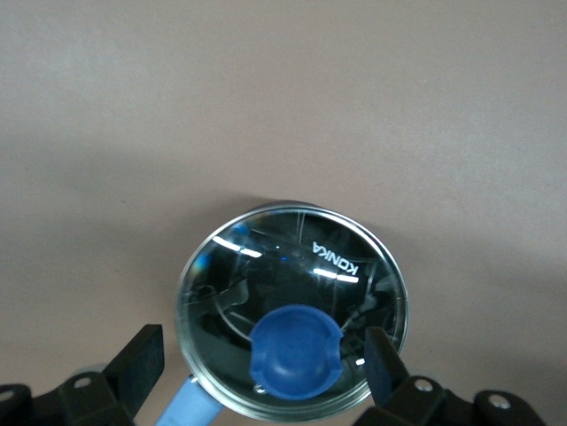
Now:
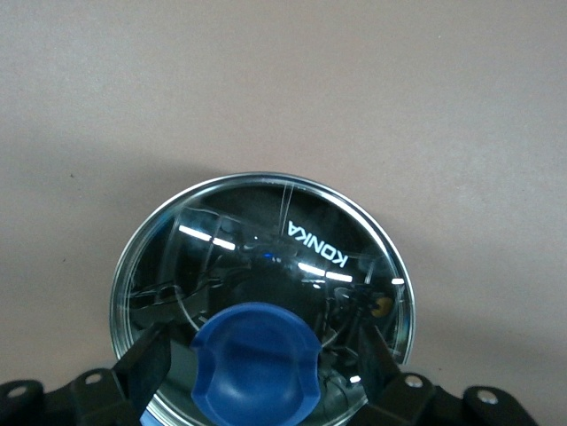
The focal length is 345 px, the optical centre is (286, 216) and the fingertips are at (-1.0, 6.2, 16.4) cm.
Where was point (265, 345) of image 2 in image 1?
[302, 334]
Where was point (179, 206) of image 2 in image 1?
[228, 231]
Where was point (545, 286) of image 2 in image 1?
[515, 280]
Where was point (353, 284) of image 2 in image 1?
[361, 286]
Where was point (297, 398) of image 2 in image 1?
[325, 372]
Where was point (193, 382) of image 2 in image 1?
[250, 362]
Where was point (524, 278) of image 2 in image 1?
[498, 274]
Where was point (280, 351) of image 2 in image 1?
[313, 339]
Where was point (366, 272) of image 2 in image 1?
[369, 275]
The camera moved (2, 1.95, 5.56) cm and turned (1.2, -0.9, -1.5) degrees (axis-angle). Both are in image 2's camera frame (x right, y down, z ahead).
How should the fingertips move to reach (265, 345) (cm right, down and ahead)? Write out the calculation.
In image 1: (302, 334)
Lens distortion: small
Without the rotation = (302, 334) rotated by (-1.2, 0.9, 1.5) degrees = (304, 343)
Disparity in x = 304 - 265 = 39 px
Pixels from centre = 304 - 286 = 18 px
Depth = (focal length * move right - pixels from centre * move ahead) / disparity = (345 * 2 - 18 * 5.56) / 39 = (690 - 100.08) / 39 = 589.92 / 39 = 15.1 cm
Right of the camera = (x - centre x) * depth / focal length = (265 - 286) * 15.1 / 345 = -0.9 cm
Down from the camera = (y - centre y) * depth / focal length = (345 - 216) * 15.1 / 345 = 5.6 cm
From the fingertips = (right, down, depth) - fingertips = (-0.9, 5.6, 15.1) - (-1.0, 6.2, 16.4) = (0.1, -0.6, -1.3) cm
Is that point where the fingertips would close? yes
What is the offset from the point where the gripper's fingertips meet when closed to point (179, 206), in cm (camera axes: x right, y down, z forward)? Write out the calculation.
In image 1: (228, 231)
Lens distortion: small
Without the rotation = (228, 231) rotated by (-1.2, 0.9, 1.5) degrees = (233, 237)
Disparity in x = 233 - 179 = 54 px
Pixels from centre = 233 - 286 = -53 px
Depth = (focal length * move right - pixels from centre * move ahead) / disparity = (345 * 2 - (-53) * 5.56) / 54 = (690 - (-294.68)) / 54 = 984.68 / 54 = 18.2 cm
Right of the camera = (x - centre x) * depth / focal length = (179 - 286) * 18.2 / 345 = -5.6 cm
Down from the camera = (y - centre y) * depth / focal length = (206 - 216) * 18.2 / 345 = -0.5 cm
From the fingertips = (right, down, depth) - fingertips = (-5.6, -0.5, 18.2) - (-1.0, 6.2, 16.4) = (-4.6, -6.7, 1.8) cm
Is that point where the fingertips would close? no
